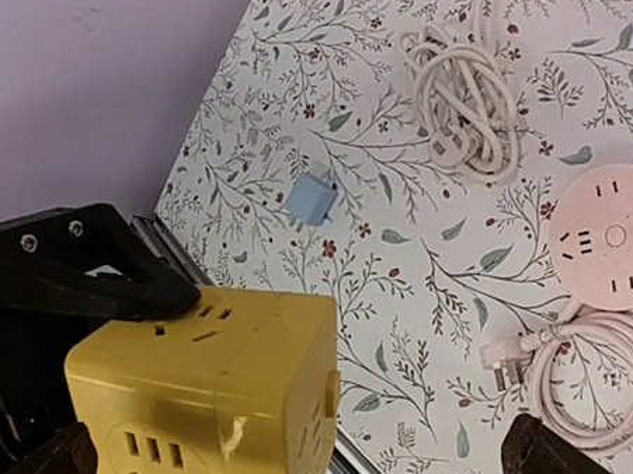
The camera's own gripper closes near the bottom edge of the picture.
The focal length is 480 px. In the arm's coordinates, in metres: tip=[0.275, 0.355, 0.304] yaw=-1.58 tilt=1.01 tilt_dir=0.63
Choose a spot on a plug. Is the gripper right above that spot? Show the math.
Plug: pixel (505, 355)
Spot straight below the gripper: (300, 453)
Error right in the picture ≈ -0.048 m (measured parallel to the ground, though from here the point appears right of the landing spot)
Error up in the picture ≈ 0.014 m
Picture right, in the arm's axes = (cos(yaw), sin(yaw)) = (cos(-1.58), sin(-1.58)) = (-0.009, -1.000)
Picture up, in the arm's axes = (-sin(yaw), cos(yaw)) = (1.000, -0.009)
Move = error right * picture right + error up * picture up = -0.048 * (-0.009, -1.000) + 0.014 * (1.000, -0.009) = (0.014, 0.048) m
Target = tip + move = (0.275, 0.355) + (0.014, 0.048) = (0.289, 0.403) m
Distance to move = sqrt(0.014^2 + 0.048^2) = 0.050 m
Lined up (within 0.02 m)? 0.050 >= 0.02, so no
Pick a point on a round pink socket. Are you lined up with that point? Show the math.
Round pink socket: pixel (618, 223)
Spot straight below the gripper: (300, 453)
Error right in the picture ≈ 0.045 m
Error up in the picture ≈ 0.090 m
Picture right, in the arm's axes = (cos(yaw), sin(yaw)) = (cos(-1.58), sin(-1.58)) = (-0.009, -1.000)
Picture up, in the arm's axes = (-sin(yaw), cos(yaw)) = (1.000, -0.009)
Move = error right * picture right + error up * picture up = 0.045 * (-0.009, -1.000) + 0.090 * (1.000, -0.009) = (0.090, -0.046) m
Target = tip + move = (0.275, 0.355) + (0.090, -0.046) = (0.365, 0.309) m
Distance to move = sqrt(0.090^2 + (-0.046)^2) = 0.101 m
Lined up (within 0.02 m)? 0.101 >= 0.02, so no
